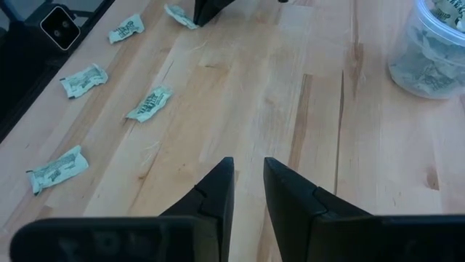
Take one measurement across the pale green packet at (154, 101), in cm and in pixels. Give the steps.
Actual size: about 5.4 cm
Edge pixels: (136, 119), (169, 88)
Size in the image = sqrt((169 - 136)^2 + (119 - 88)^2) = 45 px
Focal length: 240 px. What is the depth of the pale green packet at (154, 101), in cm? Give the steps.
Depth = focal length * actual size / size in the image = 240 * 5.4 / 45 = 28.8 cm
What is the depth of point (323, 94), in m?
0.262
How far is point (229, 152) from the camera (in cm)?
23.8
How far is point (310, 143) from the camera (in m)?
0.236
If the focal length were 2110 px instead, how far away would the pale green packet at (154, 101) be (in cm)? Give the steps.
Depth = focal length * actual size / size in the image = 2110 * 5.4 / 45 = 253.2 cm
